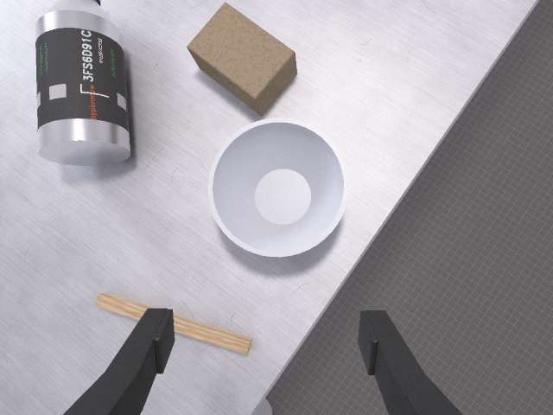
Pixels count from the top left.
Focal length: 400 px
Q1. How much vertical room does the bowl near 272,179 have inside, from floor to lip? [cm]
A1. About 4.2 cm.

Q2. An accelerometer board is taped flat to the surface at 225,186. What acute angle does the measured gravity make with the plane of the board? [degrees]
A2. About 24°.

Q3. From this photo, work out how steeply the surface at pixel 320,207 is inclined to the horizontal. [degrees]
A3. About 57°.

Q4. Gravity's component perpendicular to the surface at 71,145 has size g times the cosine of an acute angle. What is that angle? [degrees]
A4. About 90°.

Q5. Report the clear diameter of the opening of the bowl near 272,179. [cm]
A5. About 8.6 cm.

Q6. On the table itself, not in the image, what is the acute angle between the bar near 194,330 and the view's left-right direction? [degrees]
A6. About 16°.

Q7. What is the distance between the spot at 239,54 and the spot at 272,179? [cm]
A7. About 9.2 cm.

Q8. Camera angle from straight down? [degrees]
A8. About 10°.

